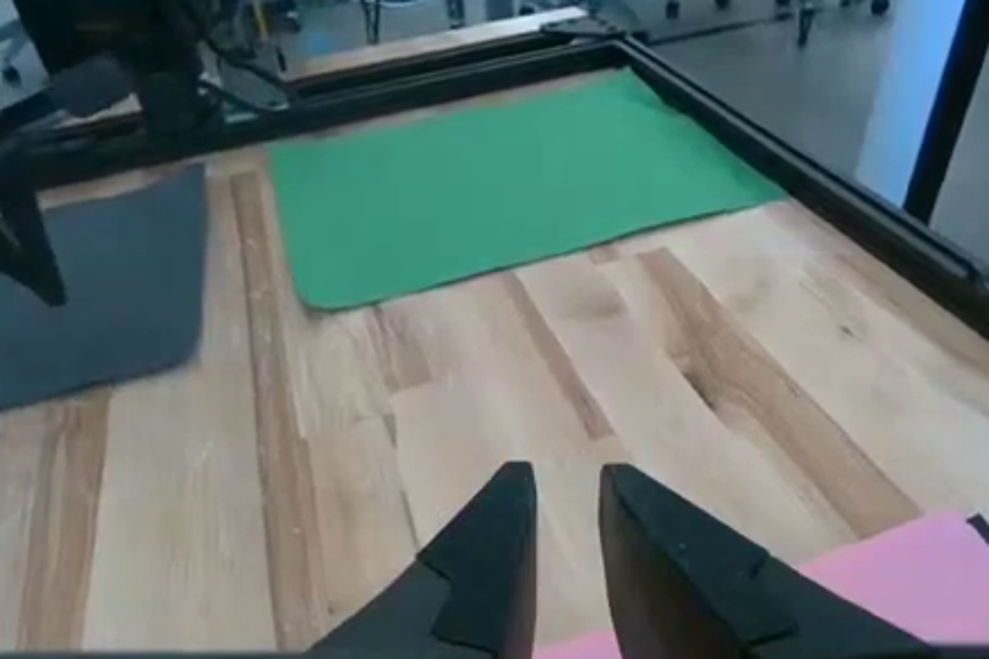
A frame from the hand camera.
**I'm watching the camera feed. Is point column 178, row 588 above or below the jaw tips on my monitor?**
In the 2D image, point column 178, row 588 is below the jaw tips.

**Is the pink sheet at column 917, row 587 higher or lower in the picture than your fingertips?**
The pink sheet at column 917, row 587 is lower in the picture.

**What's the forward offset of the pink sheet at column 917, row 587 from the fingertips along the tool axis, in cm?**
The pink sheet at column 917, row 587: 11.7 centimetres.

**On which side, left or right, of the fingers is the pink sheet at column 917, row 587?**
Easy: right.

